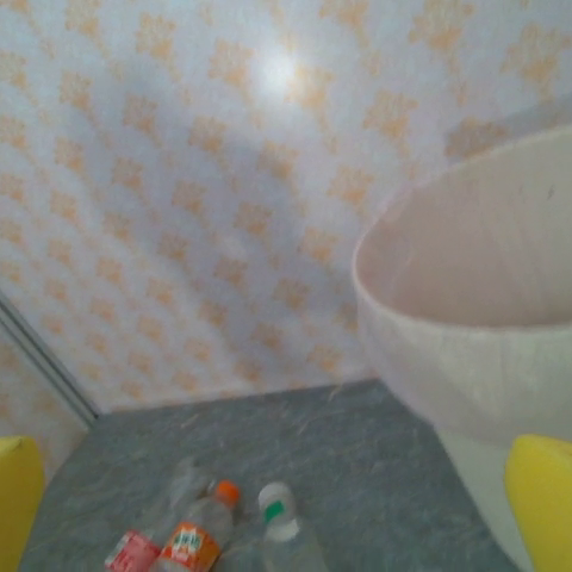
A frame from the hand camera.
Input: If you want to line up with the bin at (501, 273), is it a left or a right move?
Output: Right
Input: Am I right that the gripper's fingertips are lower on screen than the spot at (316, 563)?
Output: No
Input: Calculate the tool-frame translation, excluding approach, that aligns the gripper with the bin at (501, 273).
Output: Right by 0.220 meters, then down by 0.115 meters
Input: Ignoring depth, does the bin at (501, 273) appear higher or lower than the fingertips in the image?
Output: Higher
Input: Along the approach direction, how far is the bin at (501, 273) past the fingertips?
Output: 0.336 meters
